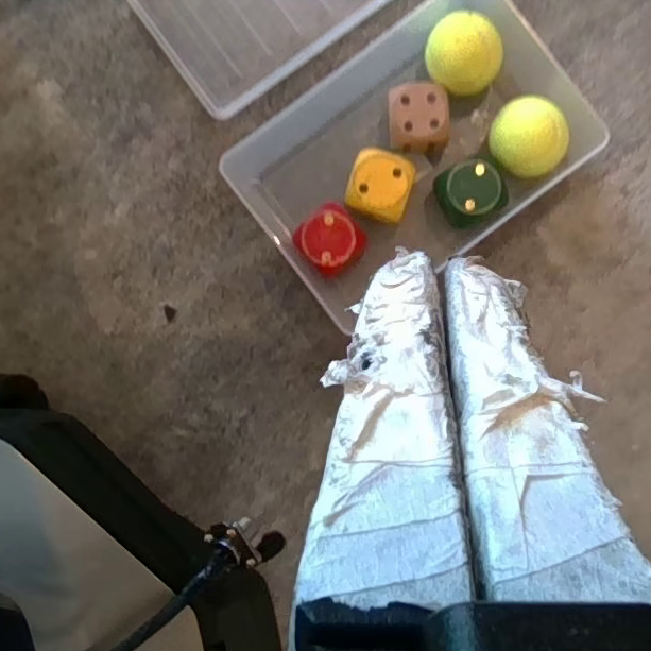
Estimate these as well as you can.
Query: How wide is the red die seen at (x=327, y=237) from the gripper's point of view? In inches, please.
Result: ~2.0 inches
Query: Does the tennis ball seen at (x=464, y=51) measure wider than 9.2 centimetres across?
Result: no
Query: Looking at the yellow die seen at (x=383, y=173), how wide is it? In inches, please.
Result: ~2.0 inches
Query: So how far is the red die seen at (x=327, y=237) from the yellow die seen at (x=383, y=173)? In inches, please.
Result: ~2.8 inches
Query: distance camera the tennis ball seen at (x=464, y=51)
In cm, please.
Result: ~55.4 centimetres
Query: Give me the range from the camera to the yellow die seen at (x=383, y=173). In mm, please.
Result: ~566 millimetres
